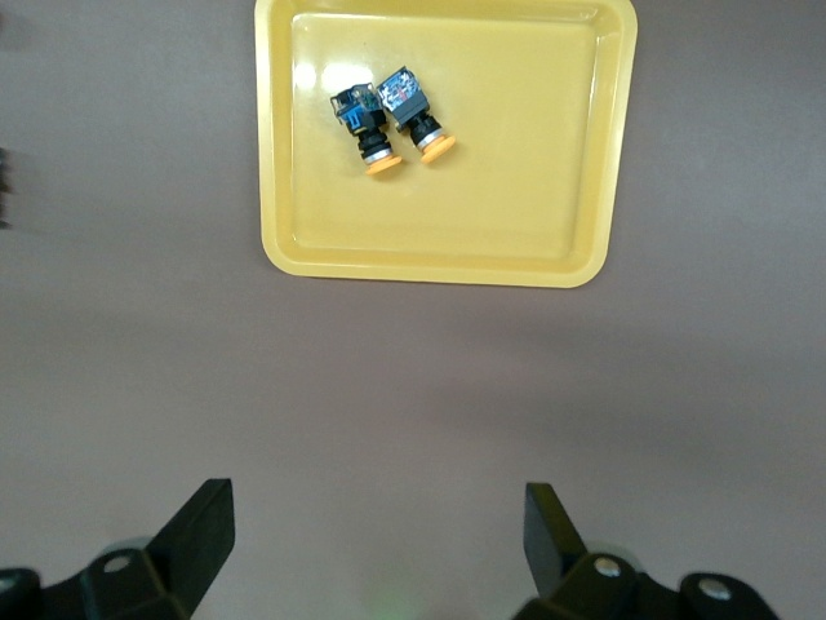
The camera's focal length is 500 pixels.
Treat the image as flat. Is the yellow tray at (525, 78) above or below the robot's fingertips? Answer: The yellow tray at (525, 78) appears above the robot's fingertips in the image.
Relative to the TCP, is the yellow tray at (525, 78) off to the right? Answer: yes
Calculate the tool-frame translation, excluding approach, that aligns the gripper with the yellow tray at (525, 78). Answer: The gripper should go 4.6 in right and 9.6 in up.
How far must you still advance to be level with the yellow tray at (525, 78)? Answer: The yellow tray at (525, 78): 13.2 in.
